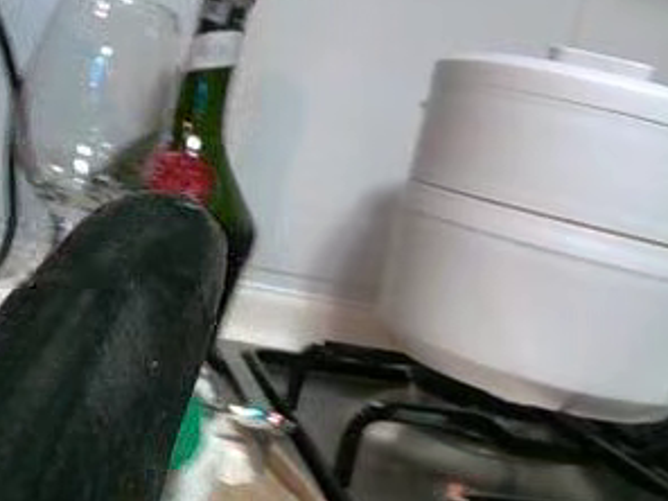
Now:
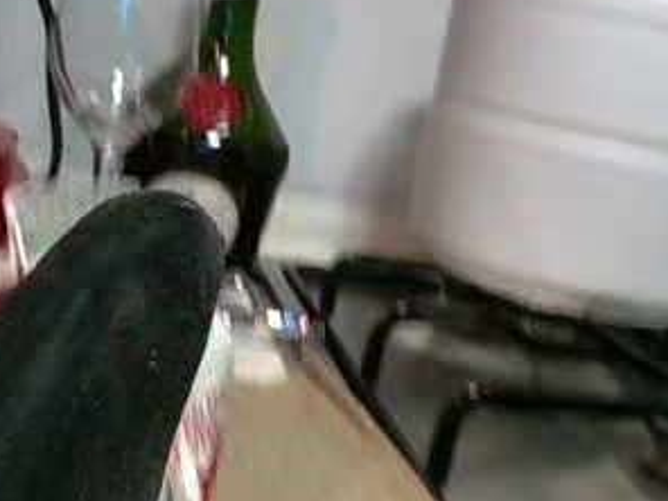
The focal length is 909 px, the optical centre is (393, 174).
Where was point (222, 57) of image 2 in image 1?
[192, 134]
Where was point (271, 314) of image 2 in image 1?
[235, 407]
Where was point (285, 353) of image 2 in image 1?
[251, 449]
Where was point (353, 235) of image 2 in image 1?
[319, 324]
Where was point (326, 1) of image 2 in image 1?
[296, 80]
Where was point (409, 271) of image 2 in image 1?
[379, 363]
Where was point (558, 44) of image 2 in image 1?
[539, 133]
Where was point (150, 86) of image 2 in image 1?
[116, 160]
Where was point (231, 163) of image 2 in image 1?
hidden
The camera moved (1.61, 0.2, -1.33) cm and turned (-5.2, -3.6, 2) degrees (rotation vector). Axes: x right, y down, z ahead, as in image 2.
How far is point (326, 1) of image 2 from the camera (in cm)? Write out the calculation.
In image 1: (296, 80)
Lens distortion: small
Without the rotation = (296, 80) rotated by (5.2, 3.6, -2) degrees = (348, -1)
Disparity in x = 348 - 326 = 22 px
Pixels from centre = 348 - 393 = -45 px
Depth = (focal length * move right - pixels from centre * move ahead) / disparity = (909 * 1.61 - (-45) * (-1.33)) / 22 = (1463.49 - 59.85) / 22 = 1403.64 / 22 = 63.8 cm
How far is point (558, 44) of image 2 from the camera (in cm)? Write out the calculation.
In image 1: (539, 133)
Lens distortion: small
Without the rotation = (539, 133) rotated by (5.2, 3.6, -2) degrees = (597, 43)
Disparity in x = 597 - 558 = 39 px
Pixels from centre = 597 - 393 = 204 px
Depth = (focal length * move right - pixels from centre * move ahead) / disparity = (909 * 1.61 - 204 * (-1.33)) / 39 = (1463.49 - (-271.32)) / 39 = 1734.81 / 39 = 44.5 cm
